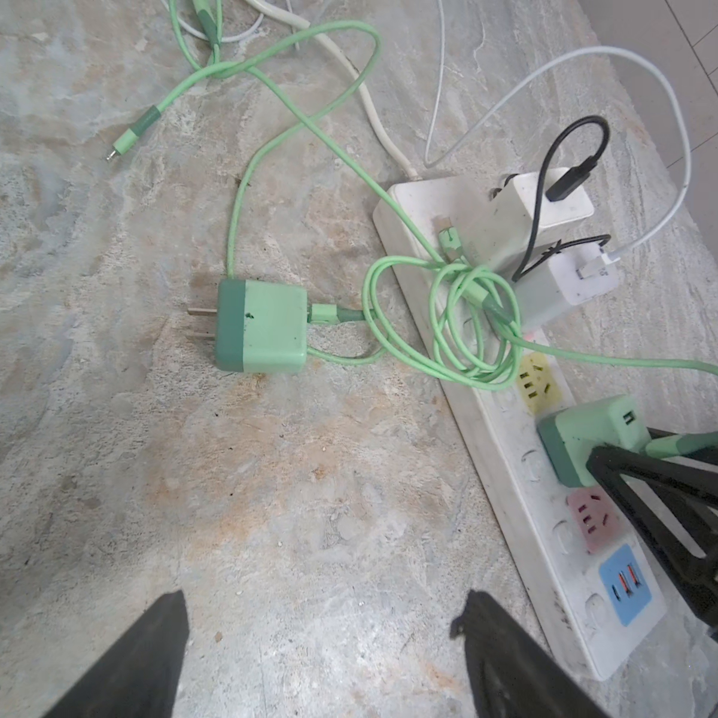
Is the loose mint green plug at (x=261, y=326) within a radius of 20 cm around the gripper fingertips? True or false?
True
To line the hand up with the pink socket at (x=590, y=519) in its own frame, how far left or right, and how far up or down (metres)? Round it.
Right by 0.17 m, down by 0.11 m
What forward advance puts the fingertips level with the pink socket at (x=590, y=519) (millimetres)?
About 131 mm
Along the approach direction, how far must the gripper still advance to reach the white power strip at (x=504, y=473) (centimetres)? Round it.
About 13 cm
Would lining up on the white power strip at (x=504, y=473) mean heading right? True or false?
True
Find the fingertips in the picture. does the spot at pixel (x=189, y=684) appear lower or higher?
Lower
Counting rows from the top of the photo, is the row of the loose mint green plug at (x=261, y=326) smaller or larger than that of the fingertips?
Smaller
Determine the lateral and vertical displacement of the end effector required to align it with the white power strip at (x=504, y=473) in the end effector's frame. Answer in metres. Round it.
Right by 0.11 m, down by 0.07 m
